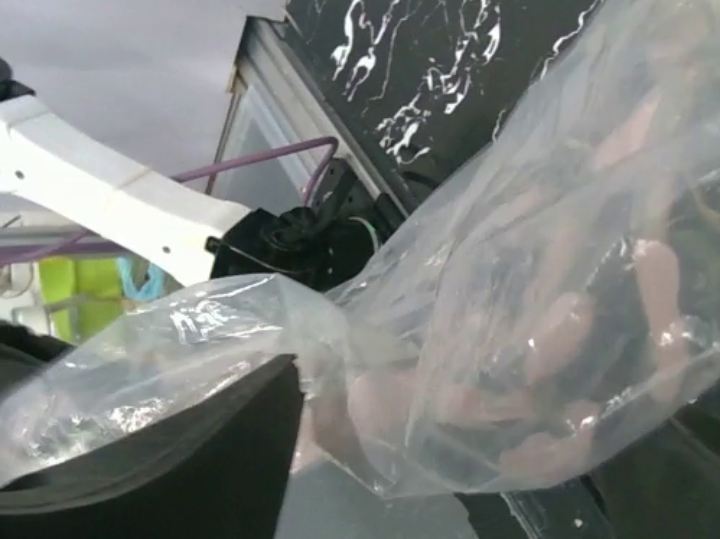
the spot at (x=429, y=55) / the spot at (x=246, y=121) distance (centimeters): 33.2
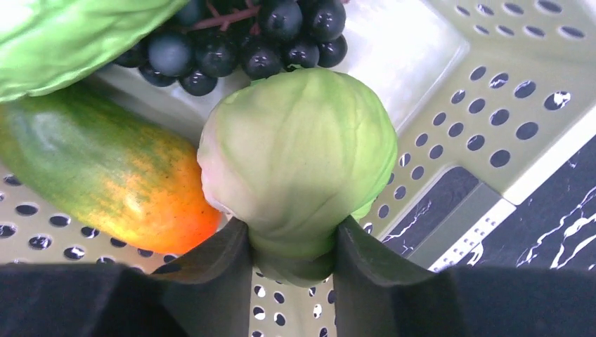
the spot at (x=322, y=163) / the spot at (x=497, y=121) distance (centimeters): 9.6
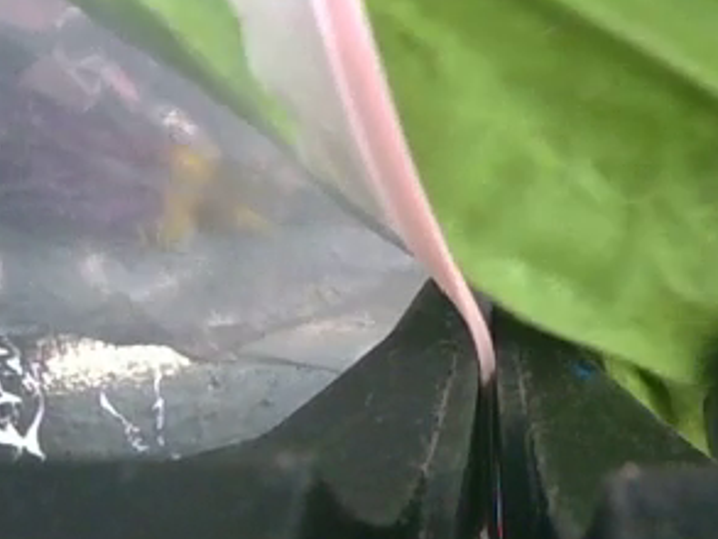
the spot at (x=648, y=8) / the spot at (x=62, y=366) distance (centimeters): 30.9
